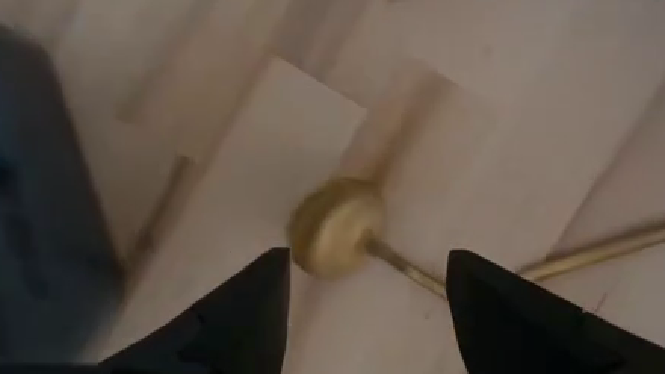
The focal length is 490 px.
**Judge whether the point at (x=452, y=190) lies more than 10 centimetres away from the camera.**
Yes

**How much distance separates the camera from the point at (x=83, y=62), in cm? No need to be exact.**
The point at (x=83, y=62) sits about 18 centimetres away.

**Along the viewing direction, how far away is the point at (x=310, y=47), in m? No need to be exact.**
0.18 metres, roughly.

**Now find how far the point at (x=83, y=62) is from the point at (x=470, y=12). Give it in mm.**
Around 145 millimetres, point to point.

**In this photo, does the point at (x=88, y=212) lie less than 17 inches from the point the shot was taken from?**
Yes

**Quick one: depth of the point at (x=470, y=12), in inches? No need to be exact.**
7 inches, roughly.

